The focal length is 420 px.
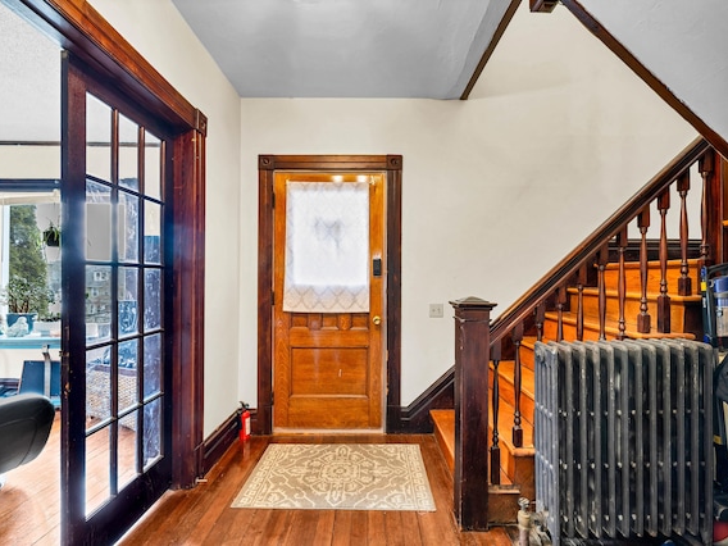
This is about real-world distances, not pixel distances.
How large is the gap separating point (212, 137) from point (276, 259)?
40.4 inches

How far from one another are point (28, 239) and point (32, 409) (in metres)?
2.87

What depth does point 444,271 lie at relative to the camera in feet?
10.9

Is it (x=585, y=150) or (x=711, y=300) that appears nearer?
(x=711, y=300)

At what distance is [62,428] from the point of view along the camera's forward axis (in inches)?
62.2

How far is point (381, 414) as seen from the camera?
10.9ft

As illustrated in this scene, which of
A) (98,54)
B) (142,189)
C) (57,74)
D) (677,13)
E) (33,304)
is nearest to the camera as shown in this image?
(677,13)

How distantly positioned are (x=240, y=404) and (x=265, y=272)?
1052 mm

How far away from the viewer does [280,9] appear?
7.34ft

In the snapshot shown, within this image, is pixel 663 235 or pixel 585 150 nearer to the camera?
pixel 663 235

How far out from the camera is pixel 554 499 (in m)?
1.79

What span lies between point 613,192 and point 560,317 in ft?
5.74

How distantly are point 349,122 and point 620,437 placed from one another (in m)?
2.73

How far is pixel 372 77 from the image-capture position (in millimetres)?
2968

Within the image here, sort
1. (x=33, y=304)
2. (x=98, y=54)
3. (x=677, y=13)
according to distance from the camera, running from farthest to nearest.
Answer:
1. (x=33, y=304)
2. (x=98, y=54)
3. (x=677, y=13)

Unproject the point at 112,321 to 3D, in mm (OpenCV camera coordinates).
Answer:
(-1150, 219, 1915)

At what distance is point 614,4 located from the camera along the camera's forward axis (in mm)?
1487

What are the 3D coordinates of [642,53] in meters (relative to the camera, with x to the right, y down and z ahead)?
(1.06, -0.84, 1.59)

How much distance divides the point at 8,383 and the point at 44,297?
984 mm

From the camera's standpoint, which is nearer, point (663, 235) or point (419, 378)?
point (663, 235)

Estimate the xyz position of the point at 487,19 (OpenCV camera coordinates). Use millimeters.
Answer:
(669, -1368, 2257)

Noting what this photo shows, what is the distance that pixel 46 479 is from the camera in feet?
8.35

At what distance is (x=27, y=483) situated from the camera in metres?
2.49
